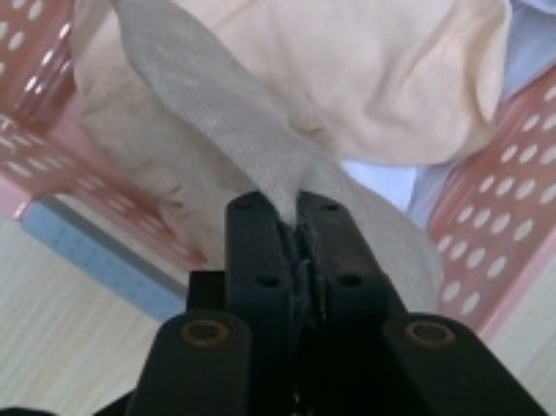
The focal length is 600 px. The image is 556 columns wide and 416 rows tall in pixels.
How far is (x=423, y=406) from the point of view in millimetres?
63

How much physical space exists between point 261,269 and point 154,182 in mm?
147

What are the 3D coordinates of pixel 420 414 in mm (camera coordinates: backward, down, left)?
(-64, 22, -15)

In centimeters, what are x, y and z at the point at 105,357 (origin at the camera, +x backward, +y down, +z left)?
(-27.3, 7.0, 8.1)

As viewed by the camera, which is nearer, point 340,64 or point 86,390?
point 340,64

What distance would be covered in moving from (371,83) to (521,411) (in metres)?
0.197

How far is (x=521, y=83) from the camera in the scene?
0.859 feet

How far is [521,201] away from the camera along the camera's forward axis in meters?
0.218

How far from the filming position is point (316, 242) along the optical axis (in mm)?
96

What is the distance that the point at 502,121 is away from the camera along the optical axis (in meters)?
0.265

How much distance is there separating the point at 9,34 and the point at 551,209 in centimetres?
20.9

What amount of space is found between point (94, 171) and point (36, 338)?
8.6 cm

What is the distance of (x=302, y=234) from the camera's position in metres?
0.106

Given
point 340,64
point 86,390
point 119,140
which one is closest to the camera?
point 119,140

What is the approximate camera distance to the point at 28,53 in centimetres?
25.1

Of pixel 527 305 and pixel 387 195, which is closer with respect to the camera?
pixel 387 195

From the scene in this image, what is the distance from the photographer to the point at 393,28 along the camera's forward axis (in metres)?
0.240

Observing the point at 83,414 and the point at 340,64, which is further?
the point at 83,414

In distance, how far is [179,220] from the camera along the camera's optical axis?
237mm

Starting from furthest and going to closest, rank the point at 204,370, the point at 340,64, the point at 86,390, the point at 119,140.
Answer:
the point at 86,390, the point at 340,64, the point at 119,140, the point at 204,370

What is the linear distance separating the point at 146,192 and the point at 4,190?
81 millimetres

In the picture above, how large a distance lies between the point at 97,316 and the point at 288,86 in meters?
0.136

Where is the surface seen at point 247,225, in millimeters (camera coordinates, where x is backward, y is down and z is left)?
(-105, 3, 6)
